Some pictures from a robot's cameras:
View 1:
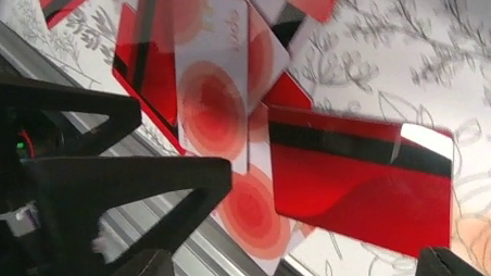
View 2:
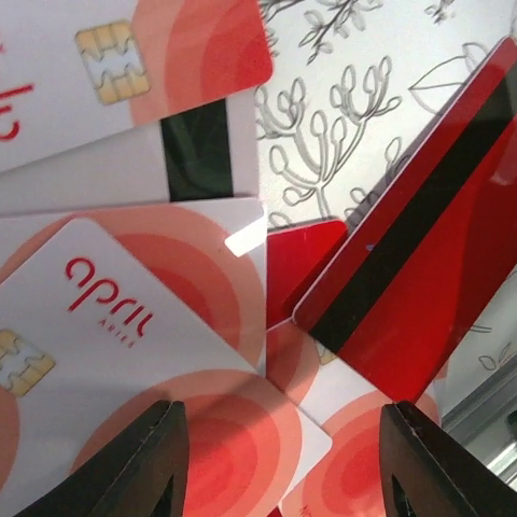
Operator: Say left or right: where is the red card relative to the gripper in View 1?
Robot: right
